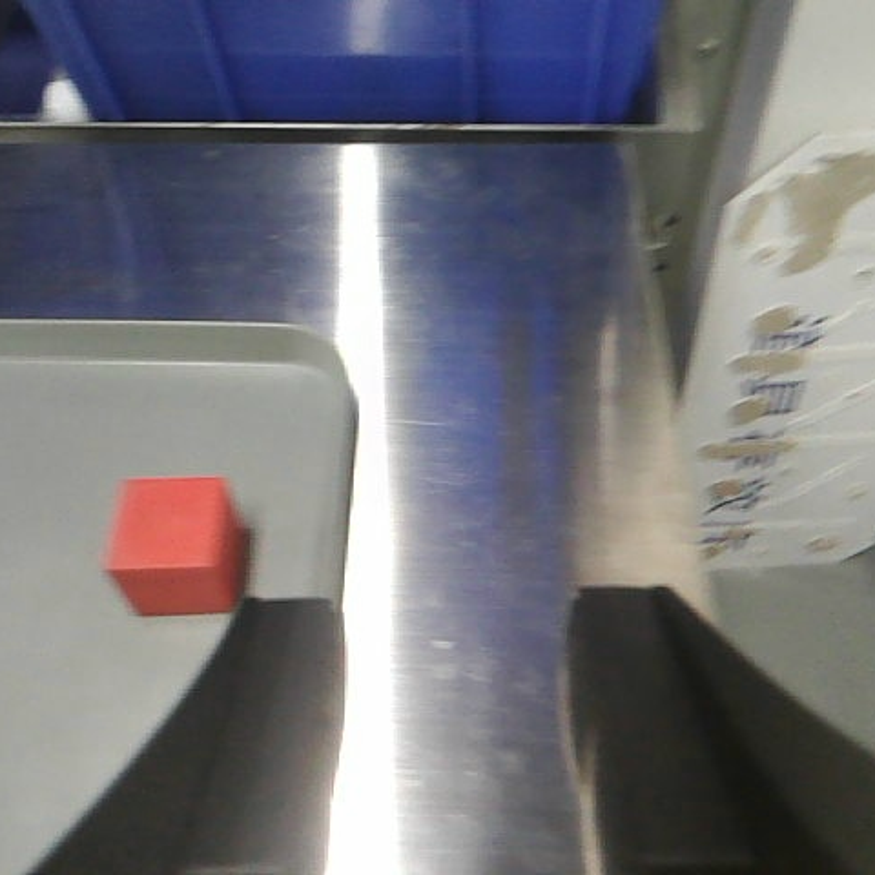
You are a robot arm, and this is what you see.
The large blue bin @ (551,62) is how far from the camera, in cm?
Approximately 47.1cm.
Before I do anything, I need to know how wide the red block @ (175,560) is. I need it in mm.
Roughly 48mm.
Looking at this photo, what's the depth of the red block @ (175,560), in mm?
It's 284mm away.
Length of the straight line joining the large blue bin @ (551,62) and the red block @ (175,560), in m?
It's about 0.326m.
